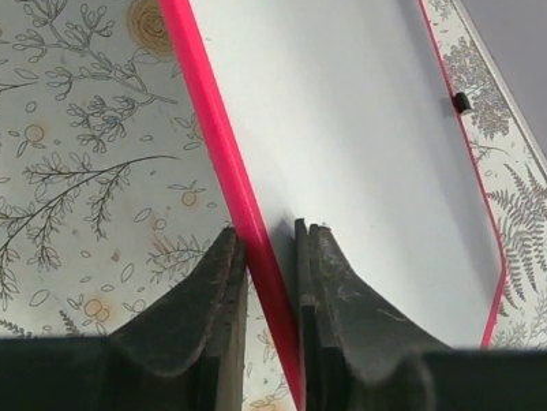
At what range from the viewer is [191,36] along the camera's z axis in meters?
0.131

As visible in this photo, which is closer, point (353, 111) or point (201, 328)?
point (201, 328)

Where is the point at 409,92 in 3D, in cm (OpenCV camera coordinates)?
(7.0, -5.8, 29.5)

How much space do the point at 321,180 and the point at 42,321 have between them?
18.7 cm

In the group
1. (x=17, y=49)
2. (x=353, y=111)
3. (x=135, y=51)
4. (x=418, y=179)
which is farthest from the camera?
(x=135, y=51)

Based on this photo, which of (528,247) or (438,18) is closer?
(438,18)

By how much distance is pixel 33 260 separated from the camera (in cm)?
29.5

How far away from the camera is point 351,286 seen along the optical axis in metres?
0.101

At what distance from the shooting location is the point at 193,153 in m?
0.343

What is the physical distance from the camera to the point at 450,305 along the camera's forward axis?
25.5cm

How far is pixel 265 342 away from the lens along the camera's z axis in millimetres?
358

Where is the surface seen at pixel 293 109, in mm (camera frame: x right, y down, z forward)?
(6, -28, 170)

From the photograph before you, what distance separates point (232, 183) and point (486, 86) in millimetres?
408

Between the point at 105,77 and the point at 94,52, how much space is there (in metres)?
0.015

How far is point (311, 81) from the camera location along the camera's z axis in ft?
0.616

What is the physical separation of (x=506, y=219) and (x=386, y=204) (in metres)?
0.302

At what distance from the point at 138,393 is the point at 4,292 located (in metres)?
0.272

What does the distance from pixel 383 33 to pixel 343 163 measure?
11.5 centimetres

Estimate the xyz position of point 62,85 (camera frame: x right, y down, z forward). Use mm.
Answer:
(-112, -64, 308)

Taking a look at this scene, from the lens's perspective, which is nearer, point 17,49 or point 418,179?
point 418,179

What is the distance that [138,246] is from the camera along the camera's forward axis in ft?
1.057

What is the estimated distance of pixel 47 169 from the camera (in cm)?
30.1

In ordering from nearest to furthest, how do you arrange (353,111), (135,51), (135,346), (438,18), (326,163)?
1. (135,346)
2. (326,163)
3. (353,111)
4. (135,51)
5. (438,18)
